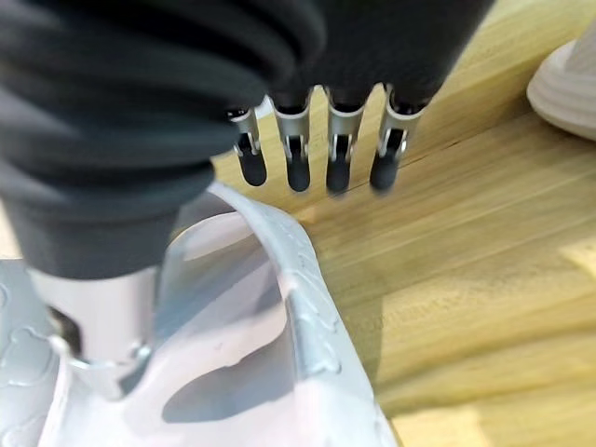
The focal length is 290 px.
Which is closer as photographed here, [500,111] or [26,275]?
[26,275]

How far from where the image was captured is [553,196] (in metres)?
0.147

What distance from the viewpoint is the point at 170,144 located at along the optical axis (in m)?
0.056

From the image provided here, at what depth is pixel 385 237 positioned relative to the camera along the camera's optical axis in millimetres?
178

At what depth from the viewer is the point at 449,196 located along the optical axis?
0.585 ft

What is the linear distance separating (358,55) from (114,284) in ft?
0.242

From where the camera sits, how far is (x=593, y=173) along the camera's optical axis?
0.146 m

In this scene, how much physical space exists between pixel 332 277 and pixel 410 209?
2.62 inches

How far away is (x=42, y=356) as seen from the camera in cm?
13.0

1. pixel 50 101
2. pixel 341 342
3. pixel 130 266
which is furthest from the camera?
pixel 341 342

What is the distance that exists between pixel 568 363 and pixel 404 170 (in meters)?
0.149

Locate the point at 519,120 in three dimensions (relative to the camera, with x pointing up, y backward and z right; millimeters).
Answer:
(75, -188, 150)

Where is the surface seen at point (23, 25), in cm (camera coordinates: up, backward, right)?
(2.6, -3.6, -3.3)

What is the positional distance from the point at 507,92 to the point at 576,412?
0.181 metres

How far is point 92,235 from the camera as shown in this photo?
5.9cm

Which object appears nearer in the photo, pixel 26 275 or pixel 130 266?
pixel 130 266

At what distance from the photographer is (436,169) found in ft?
0.643

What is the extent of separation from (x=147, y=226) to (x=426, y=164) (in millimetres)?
192

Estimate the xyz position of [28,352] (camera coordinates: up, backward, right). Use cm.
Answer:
(-5.2, -13.2, -11.6)

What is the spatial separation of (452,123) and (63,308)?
0.221 m

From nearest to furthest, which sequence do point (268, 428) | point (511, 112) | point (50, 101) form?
point (50, 101), point (268, 428), point (511, 112)

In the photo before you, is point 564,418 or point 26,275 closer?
point 564,418

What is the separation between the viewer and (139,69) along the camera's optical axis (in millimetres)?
43
